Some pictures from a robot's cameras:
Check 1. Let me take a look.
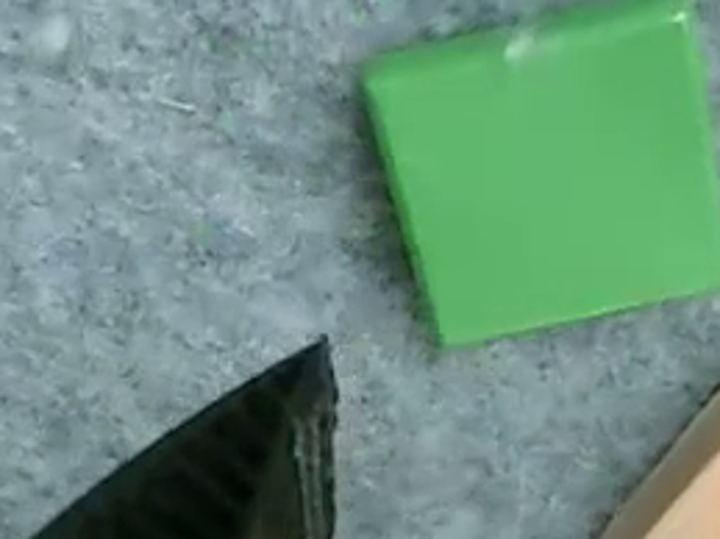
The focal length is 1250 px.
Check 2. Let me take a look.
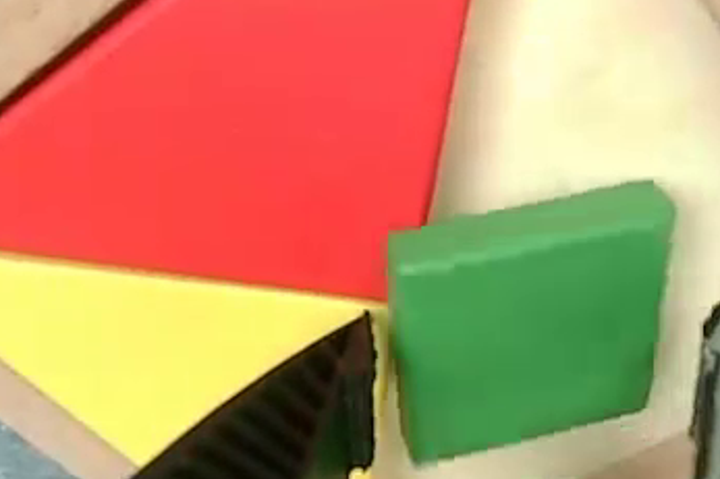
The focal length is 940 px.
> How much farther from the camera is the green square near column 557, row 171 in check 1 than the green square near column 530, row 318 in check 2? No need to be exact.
0.02 m
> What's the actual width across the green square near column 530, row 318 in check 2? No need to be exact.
0.04 m
